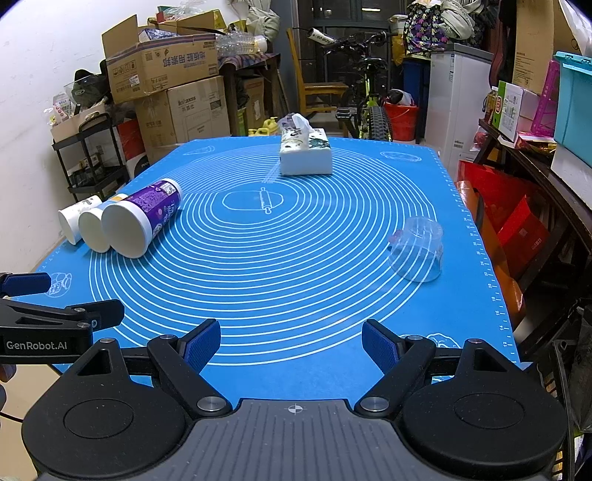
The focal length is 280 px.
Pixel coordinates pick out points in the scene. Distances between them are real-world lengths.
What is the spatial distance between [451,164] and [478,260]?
1325 mm

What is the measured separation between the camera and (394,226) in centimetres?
34.3

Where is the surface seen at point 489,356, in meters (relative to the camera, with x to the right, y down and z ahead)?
(0.064, 0.032, 0.071)

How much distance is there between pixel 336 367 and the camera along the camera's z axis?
8.17 inches

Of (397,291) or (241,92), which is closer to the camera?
(397,291)

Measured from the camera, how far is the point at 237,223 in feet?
1.206

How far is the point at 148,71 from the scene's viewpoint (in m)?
0.748

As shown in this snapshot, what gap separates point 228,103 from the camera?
50.00 inches

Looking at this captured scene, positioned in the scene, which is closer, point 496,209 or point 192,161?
point 192,161

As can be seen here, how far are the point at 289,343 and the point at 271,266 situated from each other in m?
0.100

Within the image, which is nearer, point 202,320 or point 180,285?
point 202,320

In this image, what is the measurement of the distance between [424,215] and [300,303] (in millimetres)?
231

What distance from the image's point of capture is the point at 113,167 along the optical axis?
1061mm

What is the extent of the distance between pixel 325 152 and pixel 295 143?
0.056 meters

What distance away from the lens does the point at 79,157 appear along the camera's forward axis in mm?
1017

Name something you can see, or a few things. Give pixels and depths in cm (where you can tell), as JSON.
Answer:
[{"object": "clear plastic cup", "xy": [418, 248]}, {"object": "mat", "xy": [296, 259], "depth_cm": 30.7}, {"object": "purple cup", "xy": [140, 221], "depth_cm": 29.2}]

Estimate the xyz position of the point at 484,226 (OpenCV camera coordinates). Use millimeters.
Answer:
(490, -86, 595)

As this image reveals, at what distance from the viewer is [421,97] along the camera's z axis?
5.571 feet
